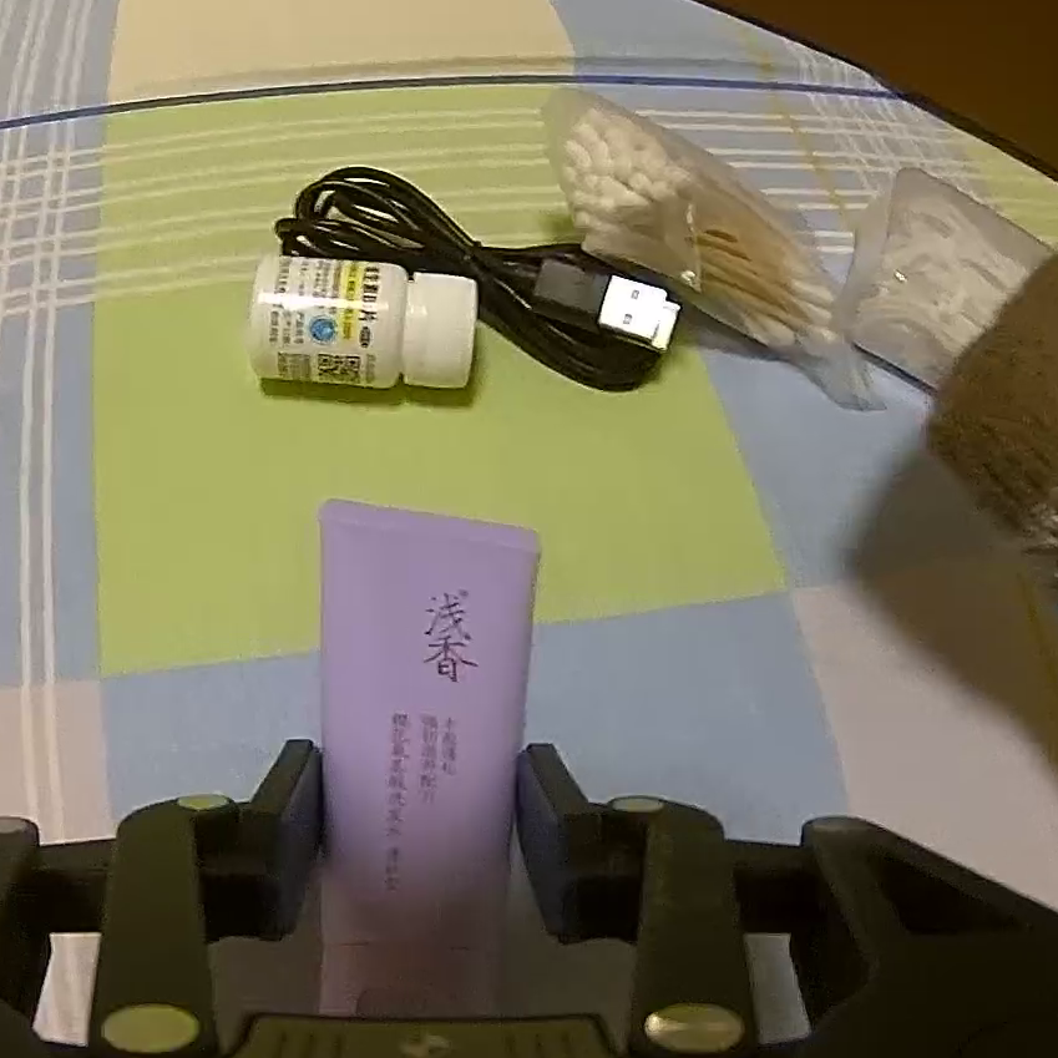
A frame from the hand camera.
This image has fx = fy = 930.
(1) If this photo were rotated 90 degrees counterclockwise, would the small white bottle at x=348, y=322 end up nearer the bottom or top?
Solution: Bottom
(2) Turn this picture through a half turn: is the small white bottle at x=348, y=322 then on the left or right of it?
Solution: Right
